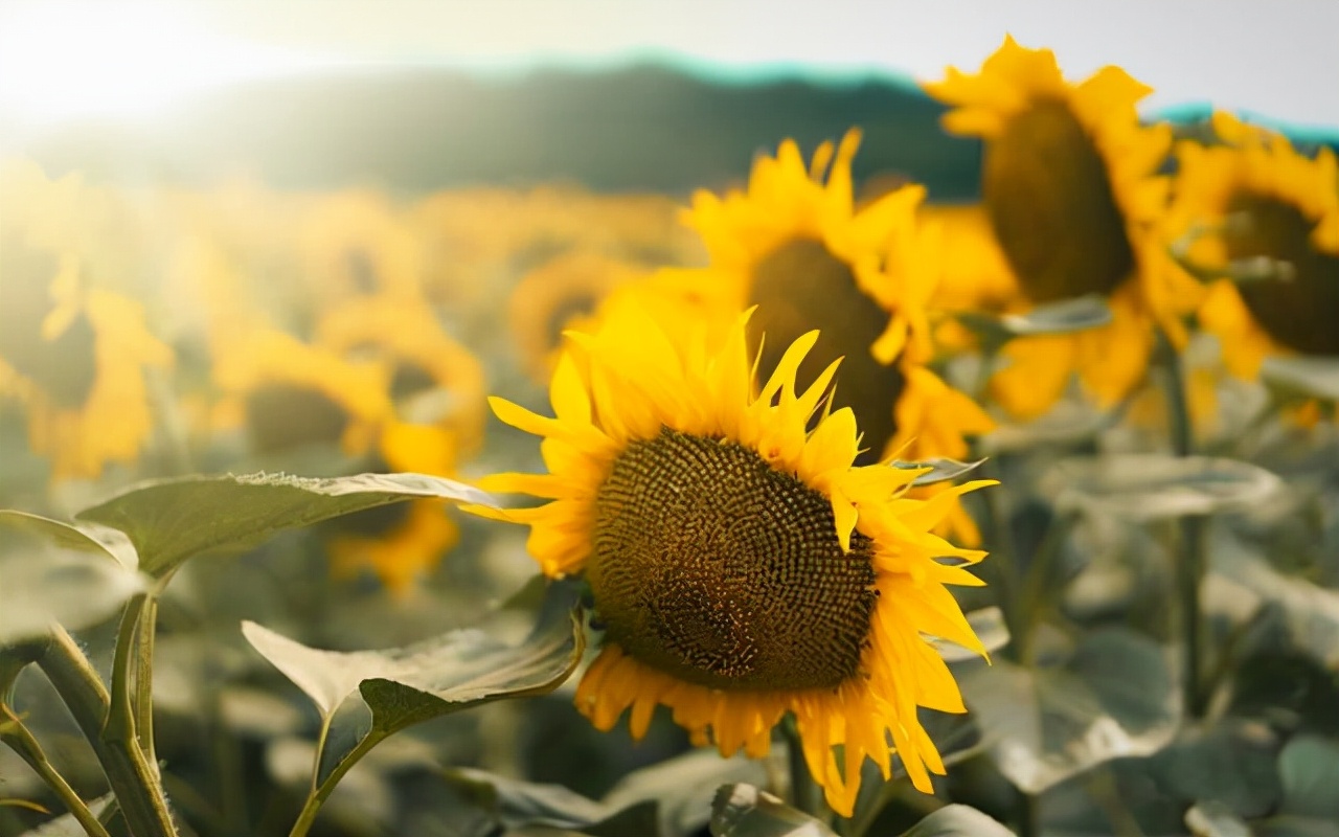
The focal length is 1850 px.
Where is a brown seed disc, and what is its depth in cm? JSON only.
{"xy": [726, 568], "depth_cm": 80.1}
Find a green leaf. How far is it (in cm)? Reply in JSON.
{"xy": [249, 511], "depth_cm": 72.0}
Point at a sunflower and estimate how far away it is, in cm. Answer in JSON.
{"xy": [742, 552], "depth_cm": 80.0}
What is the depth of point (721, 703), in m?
0.854
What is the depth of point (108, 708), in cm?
73.3
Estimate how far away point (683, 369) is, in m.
0.832
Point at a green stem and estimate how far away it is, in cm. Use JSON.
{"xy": [1188, 541], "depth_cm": 125.8}
